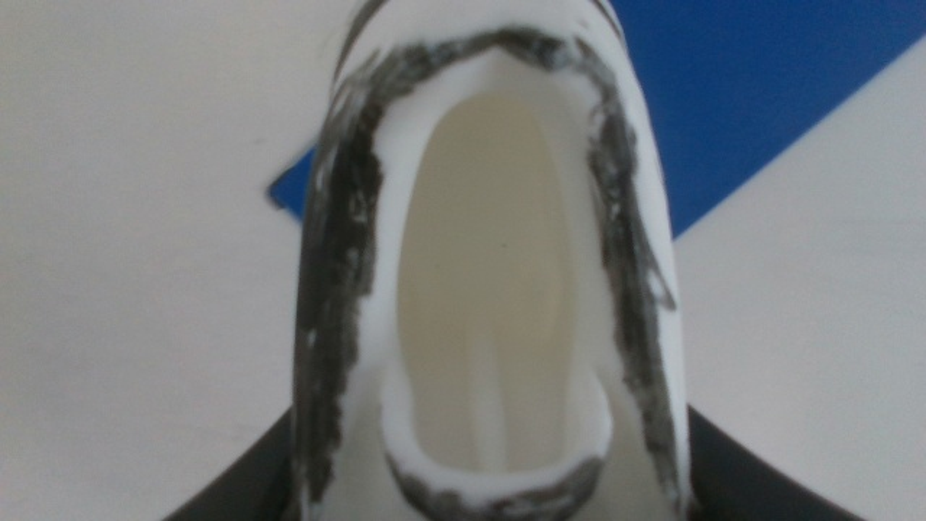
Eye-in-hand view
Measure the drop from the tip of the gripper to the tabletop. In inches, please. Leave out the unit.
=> 3.9
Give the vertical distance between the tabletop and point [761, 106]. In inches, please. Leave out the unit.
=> 0.0
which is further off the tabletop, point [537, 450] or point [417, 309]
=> point [537, 450]
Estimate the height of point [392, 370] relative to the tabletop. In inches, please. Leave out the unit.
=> 5.3
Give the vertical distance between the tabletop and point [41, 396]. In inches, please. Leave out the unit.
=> 0.0
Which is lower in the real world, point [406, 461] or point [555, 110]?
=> point [555, 110]
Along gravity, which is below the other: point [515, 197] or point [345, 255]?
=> point [515, 197]
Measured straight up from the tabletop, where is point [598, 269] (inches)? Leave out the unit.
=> 4.5
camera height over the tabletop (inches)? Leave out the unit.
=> 8.1
